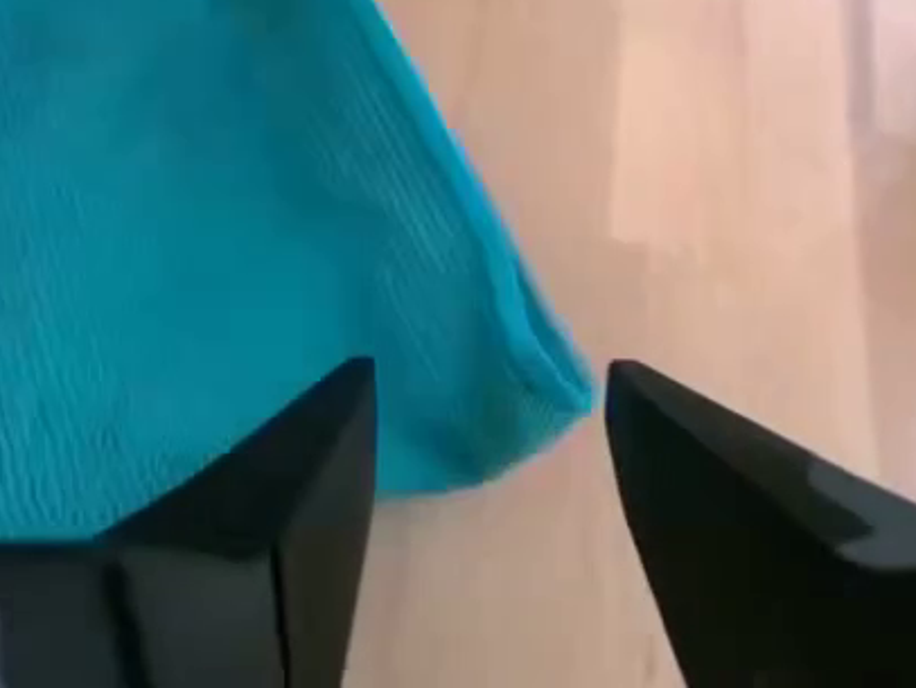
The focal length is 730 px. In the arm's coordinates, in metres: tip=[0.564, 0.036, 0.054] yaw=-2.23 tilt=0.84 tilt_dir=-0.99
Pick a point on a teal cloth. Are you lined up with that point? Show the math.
Teal cloth: at (86, 195)
Spot straight below the gripper: (380, 467)
Error right in the image: about -0.066 m
Error up in the image: about 0.050 m
Image right, in the arm's axes = (cos(yaw), sin(yaw)) = (cos(-2.23), sin(-2.23)) = (-0.612, -0.790)
Image up, in the arm's axes = (-sin(yaw), cos(yaw)) = (0.790, -0.612)
Move = error right * image right + error up * image up = -0.066 * (-0.612, -0.790) + 0.050 * (0.790, -0.612) = (0.080, 0.022) m
New position = tip + move = (0.564, 0.036) + (0.080, 0.022) = (0.644, 0.058) m
Length of the move = sqrt(0.080^2 + 0.022^2) = 0.083 m
Lined up (within 0.02 m)? 0.083 >= 0.02, so no
